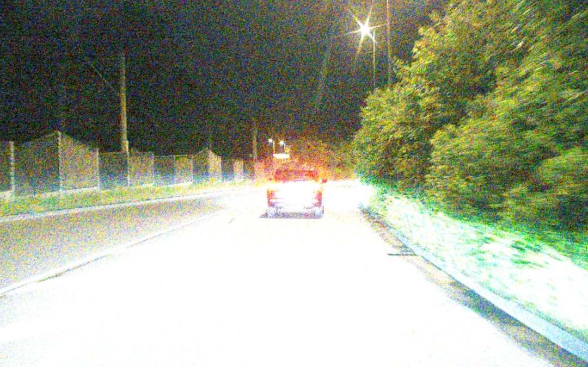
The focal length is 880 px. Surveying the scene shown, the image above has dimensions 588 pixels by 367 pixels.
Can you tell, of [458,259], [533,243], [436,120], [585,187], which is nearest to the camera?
[585,187]

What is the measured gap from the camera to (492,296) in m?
10.6

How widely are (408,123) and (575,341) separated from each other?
14.6 metres

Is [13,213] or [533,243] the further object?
[13,213]

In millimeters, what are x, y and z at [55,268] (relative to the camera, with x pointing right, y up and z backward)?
(-3771, -1288, -13906)

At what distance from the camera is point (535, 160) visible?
1107 centimetres

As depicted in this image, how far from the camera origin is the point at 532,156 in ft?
35.9

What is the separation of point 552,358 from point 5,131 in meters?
59.6

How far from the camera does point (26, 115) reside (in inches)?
2477

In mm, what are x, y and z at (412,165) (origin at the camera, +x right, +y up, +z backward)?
(2960, 440, -21894)

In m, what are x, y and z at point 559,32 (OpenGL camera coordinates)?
(3.24, 1.76, -10.74)

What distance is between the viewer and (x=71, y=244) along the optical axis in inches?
733

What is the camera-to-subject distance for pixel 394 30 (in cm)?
2994

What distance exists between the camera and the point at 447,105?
19.9 metres

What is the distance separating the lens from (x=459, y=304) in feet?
33.8

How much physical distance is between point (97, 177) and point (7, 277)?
23.4 meters

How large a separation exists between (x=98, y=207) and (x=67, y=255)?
1750 centimetres

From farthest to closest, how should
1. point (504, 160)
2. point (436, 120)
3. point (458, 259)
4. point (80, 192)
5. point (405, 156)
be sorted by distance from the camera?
point (80, 192), point (405, 156), point (436, 120), point (458, 259), point (504, 160)

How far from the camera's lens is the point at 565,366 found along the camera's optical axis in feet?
23.3

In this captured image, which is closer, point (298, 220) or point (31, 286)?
point (31, 286)

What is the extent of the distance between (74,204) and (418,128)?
14.5 metres

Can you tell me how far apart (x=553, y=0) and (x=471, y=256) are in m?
3.70

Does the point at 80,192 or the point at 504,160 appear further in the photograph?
the point at 80,192
